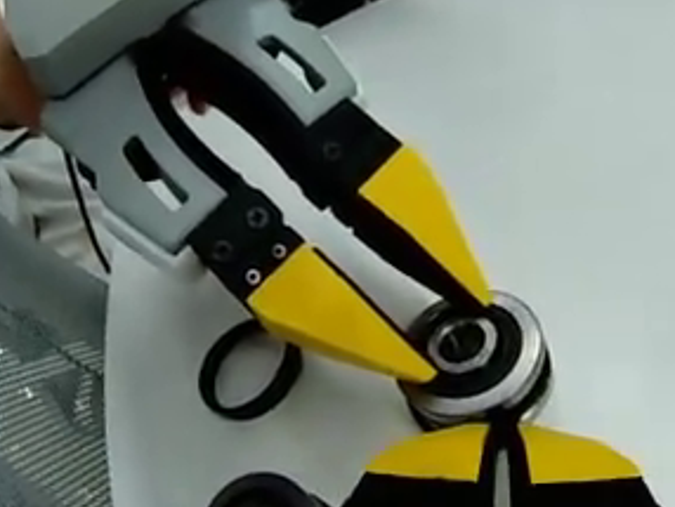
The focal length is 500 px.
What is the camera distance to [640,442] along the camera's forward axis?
10.4 centimetres

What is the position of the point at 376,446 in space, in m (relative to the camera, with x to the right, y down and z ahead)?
(0.008, 0.058, 0.144)

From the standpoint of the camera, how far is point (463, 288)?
132 millimetres

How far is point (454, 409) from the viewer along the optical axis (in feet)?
0.401

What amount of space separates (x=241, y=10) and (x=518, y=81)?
19.2cm

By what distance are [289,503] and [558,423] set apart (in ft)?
0.248

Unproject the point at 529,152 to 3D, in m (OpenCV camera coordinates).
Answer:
(0.086, -0.046, 0.211)

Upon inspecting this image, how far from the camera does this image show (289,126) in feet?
0.449

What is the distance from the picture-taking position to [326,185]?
0.456 ft

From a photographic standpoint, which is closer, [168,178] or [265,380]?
[168,178]

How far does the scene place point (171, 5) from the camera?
118 mm

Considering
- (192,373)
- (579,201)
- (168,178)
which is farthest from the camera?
(192,373)

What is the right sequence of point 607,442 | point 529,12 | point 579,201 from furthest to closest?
point 529,12 > point 579,201 > point 607,442

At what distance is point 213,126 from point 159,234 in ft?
1.123

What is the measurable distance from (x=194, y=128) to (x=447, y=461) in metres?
0.432

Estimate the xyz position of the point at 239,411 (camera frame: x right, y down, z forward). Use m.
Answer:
(-0.038, 0.057, 0.175)

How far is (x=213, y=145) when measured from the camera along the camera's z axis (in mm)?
398

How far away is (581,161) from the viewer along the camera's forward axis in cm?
19.0

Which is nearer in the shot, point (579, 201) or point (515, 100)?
point (579, 201)

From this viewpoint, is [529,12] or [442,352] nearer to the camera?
[442,352]

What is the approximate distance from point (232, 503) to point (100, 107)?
0.111m

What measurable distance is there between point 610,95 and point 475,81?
9.4 cm

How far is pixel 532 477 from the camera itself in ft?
0.272
